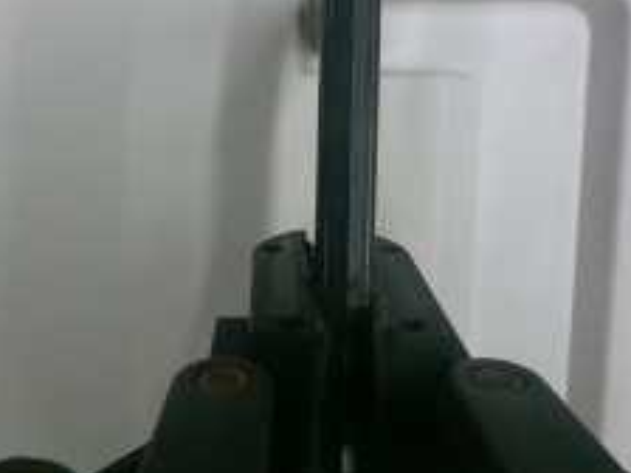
> Is the distance from the camera to point column 283, row 260 greater than the distance to point column 567, row 457? Write 1 for yes and 0 for no.
1
> Which is closest to the camera between point column 302, row 302 and point column 181, row 418?
point column 181, row 418
> How far away from the viewer does point column 271, row 271 sit in centimeters?
9.7
> What distance is there between point column 283, row 260 and point column 302, row 302 in centimeters?
1.7
> What's the 3D distance point column 181, row 418 to point column 271, row 271 in centimeters?
3.6
> Estimate depth: point column 297, row 288. In centimeters, please.
9.2
